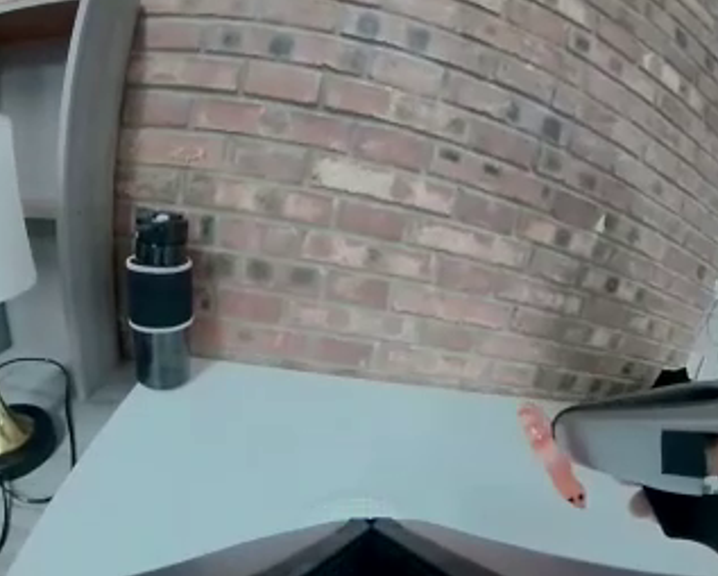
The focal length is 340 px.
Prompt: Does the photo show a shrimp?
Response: Yes

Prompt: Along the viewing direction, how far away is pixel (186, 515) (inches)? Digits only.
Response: 10.6

